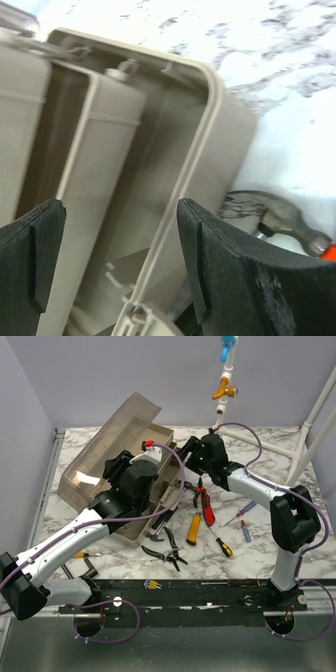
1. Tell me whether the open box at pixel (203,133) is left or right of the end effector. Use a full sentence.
For alignment with the open box at pixel (203,133), the direction of travel is right.
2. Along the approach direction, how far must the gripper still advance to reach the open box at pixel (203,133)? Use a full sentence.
Along the gripper's pointing direction, the open box at pixel (203,133) lies ahead of the fingertips by 3.6cm.
